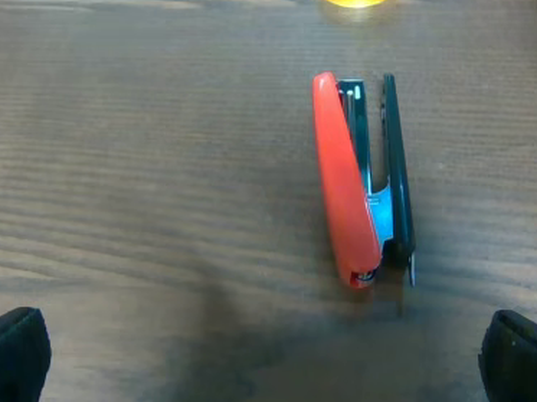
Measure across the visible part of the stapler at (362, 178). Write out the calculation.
Real span ≈ 3.6 cm
Edges: (322, 184), (407, 173)
Span in the image = √((407 − 322)² + (184 − 173)²) = 86 px
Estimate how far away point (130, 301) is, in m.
0.199
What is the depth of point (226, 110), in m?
0.248
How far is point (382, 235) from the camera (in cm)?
17.9
